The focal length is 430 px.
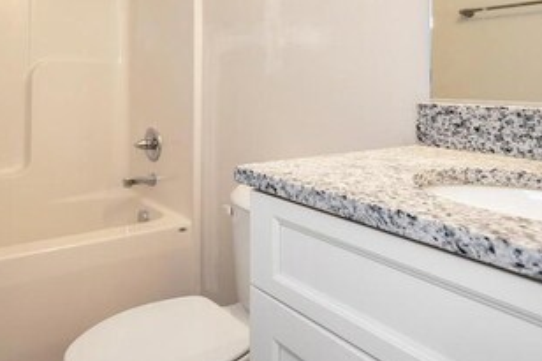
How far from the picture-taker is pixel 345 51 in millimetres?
1235

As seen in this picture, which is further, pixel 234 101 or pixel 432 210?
pixel 234 101

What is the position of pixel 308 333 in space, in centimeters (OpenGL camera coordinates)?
(4, -22, -71)

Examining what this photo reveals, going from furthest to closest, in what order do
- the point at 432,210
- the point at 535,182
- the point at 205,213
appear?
the point at 205,213 > the point at 535,182 > the point at 432,210

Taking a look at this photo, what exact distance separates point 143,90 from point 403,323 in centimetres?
184

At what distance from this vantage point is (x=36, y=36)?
6.26 ft

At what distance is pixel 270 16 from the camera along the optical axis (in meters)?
1.42

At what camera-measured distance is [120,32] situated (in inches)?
86.4

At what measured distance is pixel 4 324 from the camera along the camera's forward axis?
1406 millimetres

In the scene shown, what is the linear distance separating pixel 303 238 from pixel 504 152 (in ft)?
1.68

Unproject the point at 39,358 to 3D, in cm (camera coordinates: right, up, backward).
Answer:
(-82, -62, -151)

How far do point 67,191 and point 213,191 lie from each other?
868 millimetres

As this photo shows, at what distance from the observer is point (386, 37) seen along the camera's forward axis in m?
1.15

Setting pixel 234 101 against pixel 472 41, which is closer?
pixel 472 41

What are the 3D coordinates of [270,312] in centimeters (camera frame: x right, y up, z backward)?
(-1, -21, -78)

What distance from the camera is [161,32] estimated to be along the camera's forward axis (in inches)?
75.9

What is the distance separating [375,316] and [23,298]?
1.28 m

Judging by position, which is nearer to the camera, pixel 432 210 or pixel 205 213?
pixel 432 210

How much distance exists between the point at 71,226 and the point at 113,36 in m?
1.03

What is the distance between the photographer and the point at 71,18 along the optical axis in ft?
6.57

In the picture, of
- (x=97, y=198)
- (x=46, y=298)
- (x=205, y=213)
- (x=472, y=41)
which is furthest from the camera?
(x=97, y=198)

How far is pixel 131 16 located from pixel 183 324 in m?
1.68

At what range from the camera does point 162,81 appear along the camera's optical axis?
1958 millimetres
